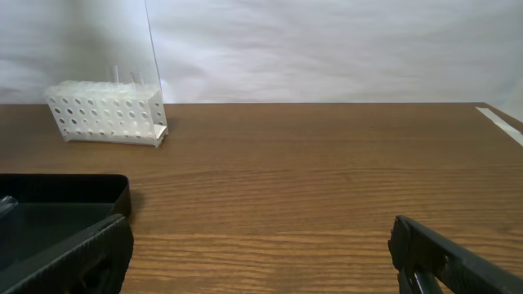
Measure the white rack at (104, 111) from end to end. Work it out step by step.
Real span: about 18.6 cm
Opposite edges: (51, 110), (164, 116)
Span in the image = sqrt((164 - 51)^2 + (116 - 110)^2) = 113 px
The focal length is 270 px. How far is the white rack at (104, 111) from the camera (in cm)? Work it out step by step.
Distance from the camera = focal length * real span / span in the image = 270 * 18.6 / 113 = 44.4 cm
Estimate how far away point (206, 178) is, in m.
0.393
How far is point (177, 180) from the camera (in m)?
0.389
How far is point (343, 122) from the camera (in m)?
0.551
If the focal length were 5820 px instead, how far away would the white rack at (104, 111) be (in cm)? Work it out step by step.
Distance from the camera = focal length * real span / span in the image = 5820 * 18.6 / 113 = 958.0 cm
